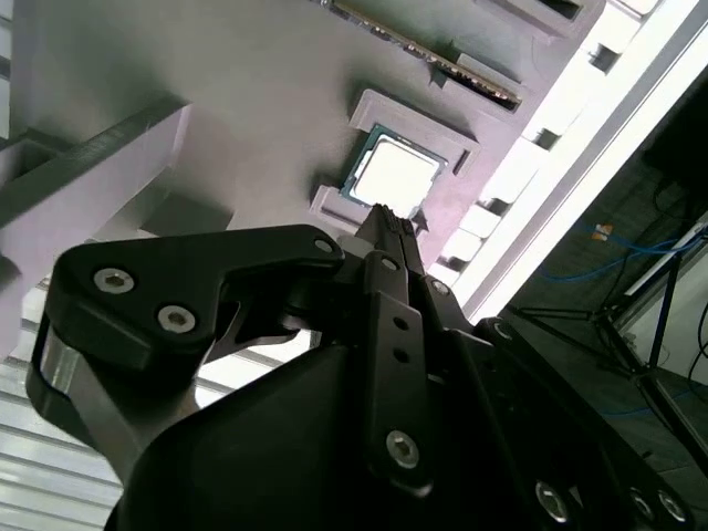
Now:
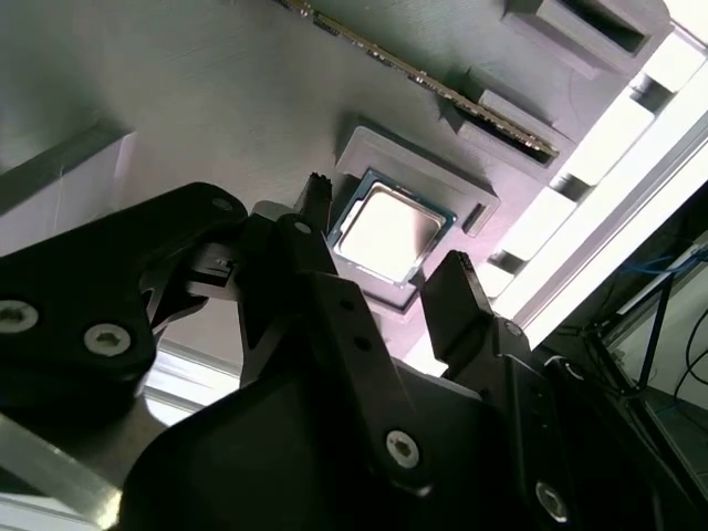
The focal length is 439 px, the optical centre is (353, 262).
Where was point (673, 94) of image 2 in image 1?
[618, 55]
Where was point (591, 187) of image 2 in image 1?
[559, 136]
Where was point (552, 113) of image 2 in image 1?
[521, 74]
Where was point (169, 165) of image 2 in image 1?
[217, 129]
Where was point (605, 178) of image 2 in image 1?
[570, 128]
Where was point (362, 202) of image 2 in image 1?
[371, 152]
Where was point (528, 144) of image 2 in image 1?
[497, 94]
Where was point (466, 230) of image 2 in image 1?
[456, 173]
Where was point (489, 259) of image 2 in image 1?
[477, 202]
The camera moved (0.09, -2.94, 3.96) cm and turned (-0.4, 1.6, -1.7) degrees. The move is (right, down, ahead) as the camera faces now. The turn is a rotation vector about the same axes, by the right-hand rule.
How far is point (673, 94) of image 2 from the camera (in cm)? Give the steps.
Match in image 1: (618, 55)
Lens distortion: small
Corrected for the turn = (618, 55) rotated by (0.4, -1.6, 1.7) degrees = (608, 62)
Shift in x = 608 - 673 = -65 px
Pixels from centre = 608 - 353 = 255 px
Depth = (focal length × move right - pixels from centre × move ahead) / shift = (439 × 0.09 - 255 × 3.96) / (-65) = (39.51 - 1009.8) / (-65) = -970.29 / (-65) = 14.9 cm
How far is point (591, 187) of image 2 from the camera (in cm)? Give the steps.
Match in image 1: (559, 136)
Lens distortion: small
Corrected for the turn = (559, 136) rotated by (0.4, -1.6, 1.7) degrees = (548, 140)
Shift in y = 140 - 187 = -47 px
Pixels from centre = 140 - 262 = -122 px
Depth = (focal length × move down - pixels from centre × move ahead) / shift = (439 × (-2.94) - (-122) × 3.96) / (-47) = (-1290.66 - (-483.12)) / (-47) = -807.54 / (-47) = 17.2 cm
